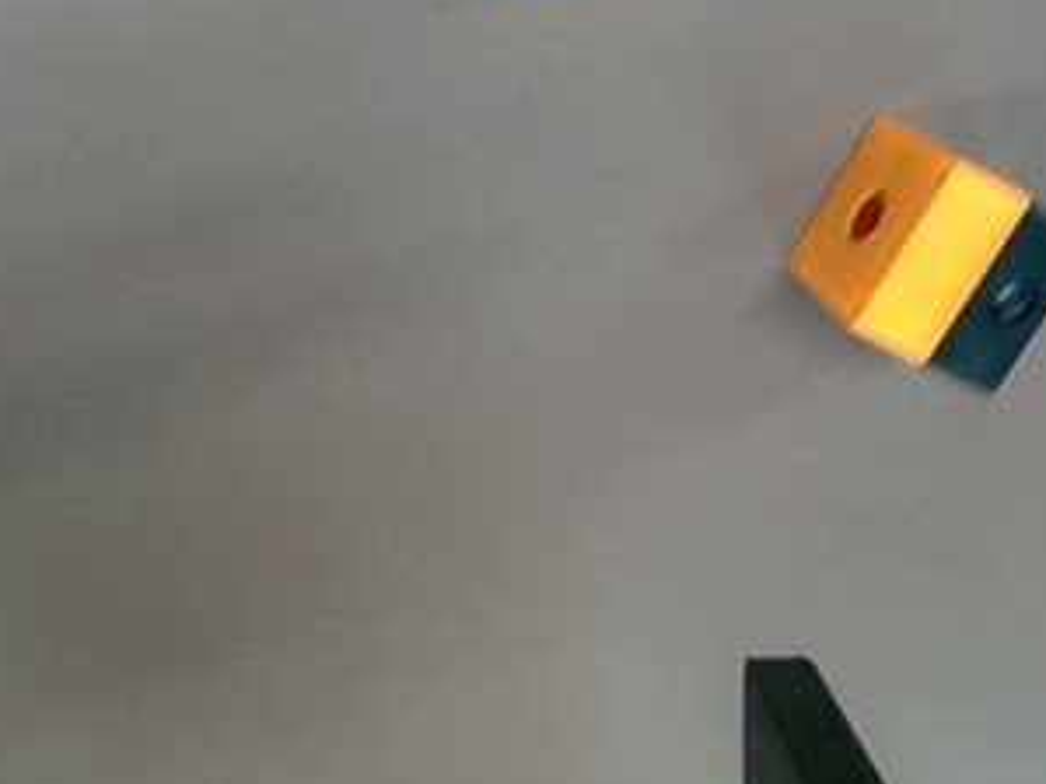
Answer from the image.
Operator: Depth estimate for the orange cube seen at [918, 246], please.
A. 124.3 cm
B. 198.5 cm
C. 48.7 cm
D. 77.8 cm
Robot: C. 48.7 cm
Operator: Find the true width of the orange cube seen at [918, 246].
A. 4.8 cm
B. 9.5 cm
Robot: B. 9.5 cm
